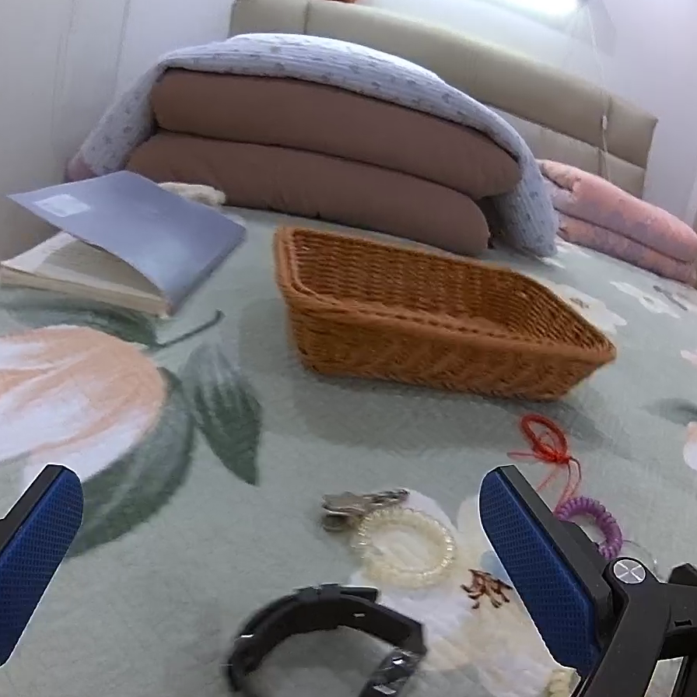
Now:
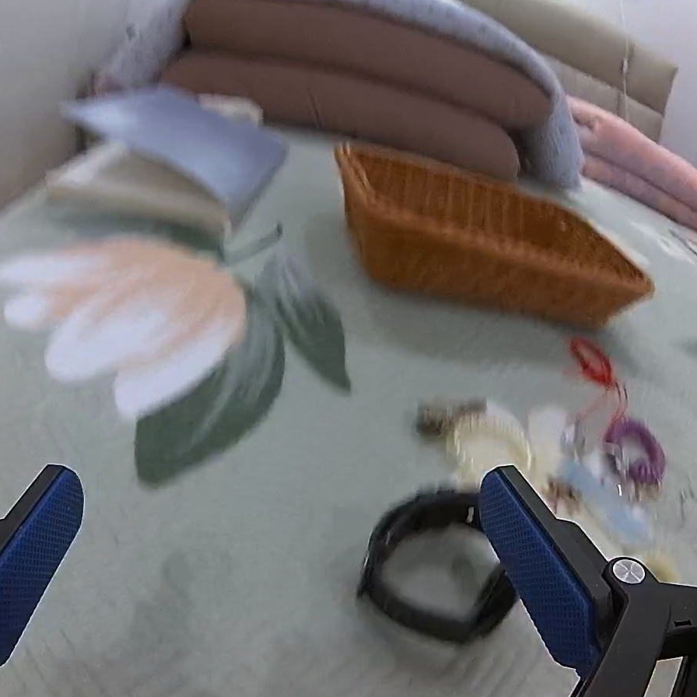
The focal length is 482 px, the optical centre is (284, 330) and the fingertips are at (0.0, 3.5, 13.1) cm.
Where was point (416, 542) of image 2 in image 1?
[296, 643]
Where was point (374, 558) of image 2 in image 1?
[237, 659]
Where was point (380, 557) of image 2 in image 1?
[245, 658]
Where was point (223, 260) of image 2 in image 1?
[153, 347]
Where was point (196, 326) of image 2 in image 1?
[113, 413]
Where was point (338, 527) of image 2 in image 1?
[219, 622]
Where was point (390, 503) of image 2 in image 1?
[269, 601]
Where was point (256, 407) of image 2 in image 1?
[156, 497]
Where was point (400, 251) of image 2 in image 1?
[327, 336]
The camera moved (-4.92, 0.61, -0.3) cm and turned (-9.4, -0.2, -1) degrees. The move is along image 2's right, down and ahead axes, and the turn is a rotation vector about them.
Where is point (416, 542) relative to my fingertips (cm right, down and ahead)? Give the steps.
Match in image 1: (296, 643)
Lens distortion: too large to triangulate
Depth: about 18.5 cm
Right of the camera: about 5.6 cm
Down from the camera: about 9.0 cm
From the fingertips = (right, down, depth) - fingertips = (5.6, 9.0, 18.5) - (0.0, 3.5, 13.1) = (5.6, 5.5, 5.4) cm
Between the fingers? no
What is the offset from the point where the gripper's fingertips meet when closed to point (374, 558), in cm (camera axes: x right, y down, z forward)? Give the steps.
Match in image 1: (237, 659)
Lens distortion: too large to triangulate
Depth: about 15.4 cm
Right of the camera: about 3.2 cm
Down from the camera: about 8.0 cm
From the fingertips = (right, down, depth) - fingertips = (3.2, 8.0, 15.4) - (0.0, 3.5, 13.1) = (3.2, 4.5, 2.3) cm
Between the fingers? no
